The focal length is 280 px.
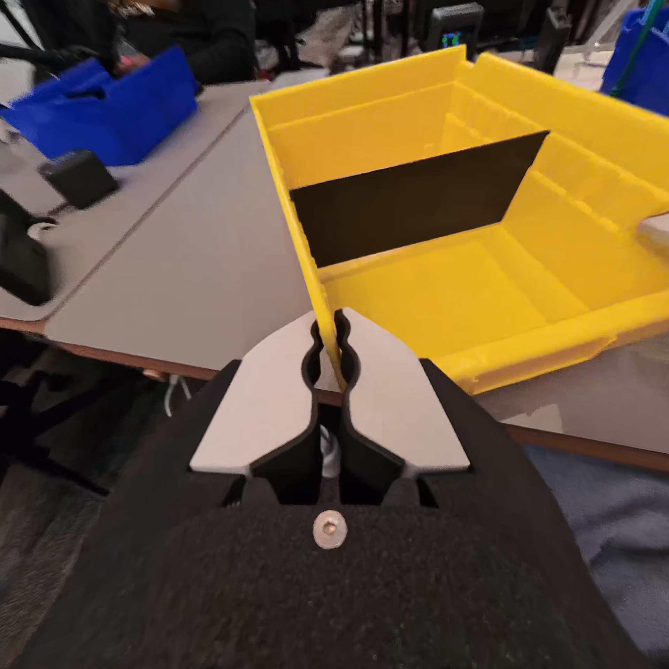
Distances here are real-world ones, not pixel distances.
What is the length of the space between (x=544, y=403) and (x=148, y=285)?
0.37 metres

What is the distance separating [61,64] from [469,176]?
37.11 inches

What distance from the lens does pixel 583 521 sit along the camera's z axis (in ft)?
0.68

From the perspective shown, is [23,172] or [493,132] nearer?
[493,132]

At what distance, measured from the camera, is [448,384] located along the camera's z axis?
3.33 inches

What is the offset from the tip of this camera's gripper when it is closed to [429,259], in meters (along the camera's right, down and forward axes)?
(0.088, -0.058, 0.112)

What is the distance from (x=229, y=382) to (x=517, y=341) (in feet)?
0.44

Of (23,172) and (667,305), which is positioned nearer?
(667,305)

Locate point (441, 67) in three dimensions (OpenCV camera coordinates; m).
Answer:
(0.102, -0.254, 0.268)

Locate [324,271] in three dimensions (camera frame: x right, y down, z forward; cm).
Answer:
(-0.9, -5.8, 26.0)

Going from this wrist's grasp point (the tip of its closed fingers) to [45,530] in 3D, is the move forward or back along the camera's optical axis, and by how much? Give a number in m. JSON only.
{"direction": "forward", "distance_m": 0.662}

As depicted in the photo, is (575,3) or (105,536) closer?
(105,536)

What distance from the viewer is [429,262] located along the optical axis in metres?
0.25

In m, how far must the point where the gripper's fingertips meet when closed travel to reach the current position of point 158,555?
0.11

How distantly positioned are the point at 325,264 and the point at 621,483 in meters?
0.29

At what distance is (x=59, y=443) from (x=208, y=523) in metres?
1.32

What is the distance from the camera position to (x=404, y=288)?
0.792 feet

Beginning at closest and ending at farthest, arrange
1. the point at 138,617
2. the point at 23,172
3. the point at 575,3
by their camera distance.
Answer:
the point at 138,617, the point at 23,172, the point at 575,3

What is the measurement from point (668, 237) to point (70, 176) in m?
0.65

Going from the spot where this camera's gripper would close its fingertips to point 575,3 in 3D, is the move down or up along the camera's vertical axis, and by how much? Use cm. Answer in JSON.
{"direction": "up", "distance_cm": 191.2}

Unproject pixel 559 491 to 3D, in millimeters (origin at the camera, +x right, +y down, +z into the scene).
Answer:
(177, 124, 222)

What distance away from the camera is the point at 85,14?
3.210 feet

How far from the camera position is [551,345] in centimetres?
13.5

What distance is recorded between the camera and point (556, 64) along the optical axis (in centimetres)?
45.2

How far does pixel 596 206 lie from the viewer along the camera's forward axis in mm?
186

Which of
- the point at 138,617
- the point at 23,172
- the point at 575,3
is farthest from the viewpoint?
the point at 575,3

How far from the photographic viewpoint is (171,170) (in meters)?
0.47
